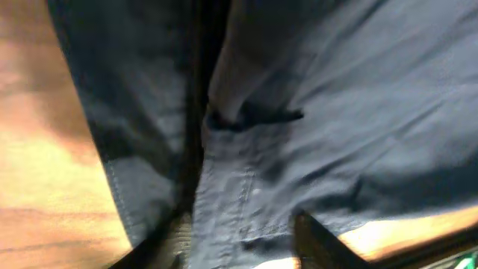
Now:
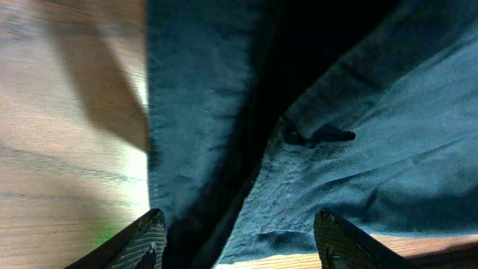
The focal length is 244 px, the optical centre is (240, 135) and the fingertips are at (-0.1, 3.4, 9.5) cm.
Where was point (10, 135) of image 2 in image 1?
out of view
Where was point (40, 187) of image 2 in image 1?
[26, 239]
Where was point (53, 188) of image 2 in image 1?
[38, 238]
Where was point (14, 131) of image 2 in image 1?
out of view
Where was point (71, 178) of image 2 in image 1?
[53, 226]
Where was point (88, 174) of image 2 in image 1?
[68, 218]
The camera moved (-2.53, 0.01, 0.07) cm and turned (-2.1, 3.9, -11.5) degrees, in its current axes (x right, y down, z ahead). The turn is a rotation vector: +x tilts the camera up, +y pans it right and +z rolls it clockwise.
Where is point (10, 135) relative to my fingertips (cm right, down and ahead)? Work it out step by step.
Same point in image 1: out of view, so can't triangulate
Depth ≈ 8.5 cm
Right of the camera = (x - centre x) · depth / focal length = (10 - 240) · 8.5 / 244 = -8.0 cm
Down from the camera = (y - centre y) · depth / focal length = (135 - 135) · 8.5 / 244 = 0.0 cm
From the fingertips = (right, down, depth) - fingertips = (-8.0, 0.0, 8.5) - (-0.1, 3.4, 9.5) = (-7.9, -3.4, -1.0) cm
Between the fingers? no
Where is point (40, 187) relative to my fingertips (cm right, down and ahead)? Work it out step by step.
Same point in image 1: (26, 239)
Lens distortion: small
Without the rotation = (26, 239) rotated by (2.1, -3.9, 11.5) degrees = (-19, 187)
Disparity in x = -19 - 40 = -59 px
Pixels from centre = -19 - 240 = -259 px
Depth = (focal length · move right - pixels from centre · move ahead) / disparity = (244 · (-2.53) - (-259) · 0.07) / (-59) = (-617.32 - (-18.13)) / (-59) = -599.19 / (-59) = 10.2 cm
Right of the camera = (x - centre x) · depth / focal length = (40 - 240) · 10.2 / 244 = -8.4 cm
Down from the camera = (y - centre y) · depth / focal length = (187 - 135) · 10.2 / 244 = 2.2 cm
From the fingertips = (right, down, depth) - fingertips = (-8.4, 2.2, 10.2) - (-0.1, 3.4, 9.5) = (-8.3, -1.2, 0.7) cm
Between the fingers? no
